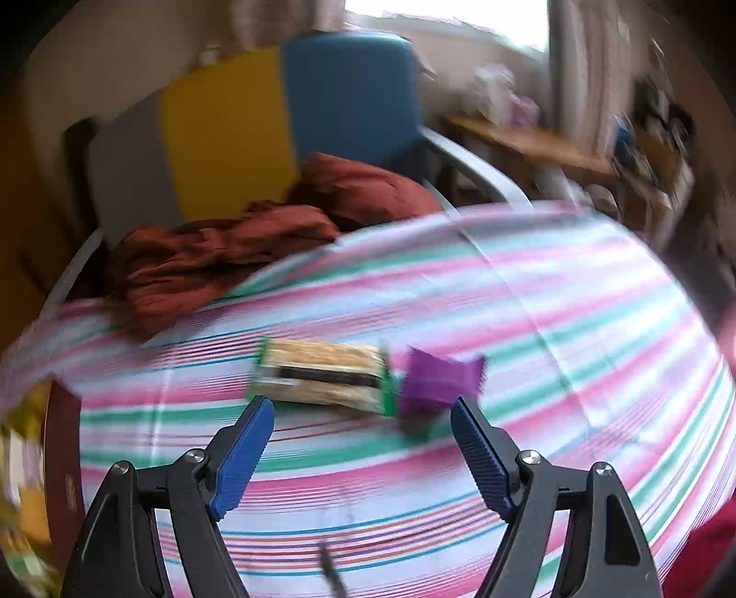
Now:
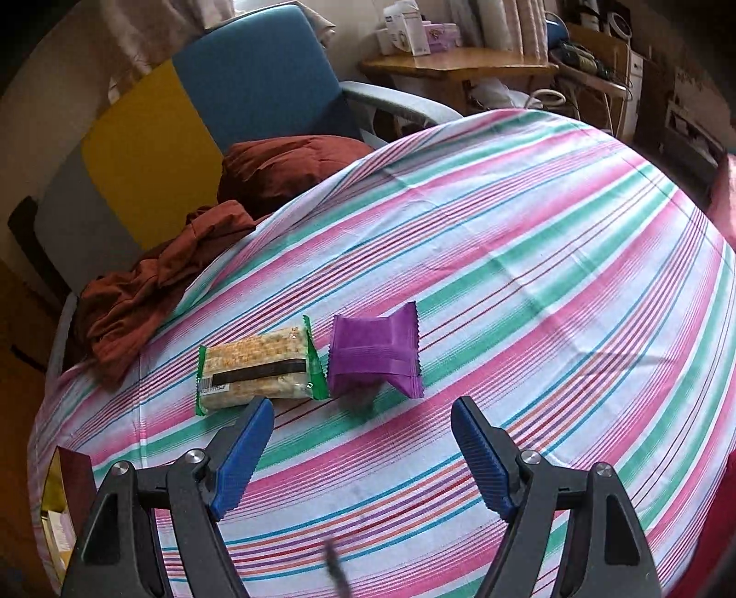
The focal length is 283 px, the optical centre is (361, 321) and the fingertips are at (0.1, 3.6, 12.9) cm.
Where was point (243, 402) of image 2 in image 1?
[306, 401]
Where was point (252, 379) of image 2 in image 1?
[323, 381]
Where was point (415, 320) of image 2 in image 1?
[482, 370]
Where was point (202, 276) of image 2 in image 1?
[273, 268]
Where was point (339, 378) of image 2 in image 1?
[411, 402]
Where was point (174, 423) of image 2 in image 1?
[208, 399]
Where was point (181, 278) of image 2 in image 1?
[252, 262]
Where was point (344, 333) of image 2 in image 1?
[421, 365]
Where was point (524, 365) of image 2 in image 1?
[549, 426]
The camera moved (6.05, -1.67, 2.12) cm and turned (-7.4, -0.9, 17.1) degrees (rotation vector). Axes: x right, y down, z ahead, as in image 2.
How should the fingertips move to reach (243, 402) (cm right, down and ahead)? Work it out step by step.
Same point in image 1: (306, 401)
Lens distortion: too large to triangulate
Depth by eye ≈ 18.4 cm
Right of the camera ≈ -8.5 cm
Down from the camera ≈ 5.8 cm
Offset = (right, down, depth) - fingertips = (-8.5, 5.8, 18.4) - (0.1, 3.6, 12.9) = (-8.6, 2.2, 5.5) cm
Between the fingers? no
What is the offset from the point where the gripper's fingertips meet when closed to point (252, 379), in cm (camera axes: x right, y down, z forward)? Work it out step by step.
Same point in image 1: (323, 381)
Lens distortion: too large to triangulate
Depth by eye ≈ 18.2 cm
Right of the camera ≈ -7.5 cm
Down from the camera ≈ 4.0 cm
Offset = (right, down, depth) - fingertips = (-7.5, 4.0, 18.2) - (0.1, 3.6, 12.9) = (-7.6, 0.4, 5.3) cm
Between the fingers? no
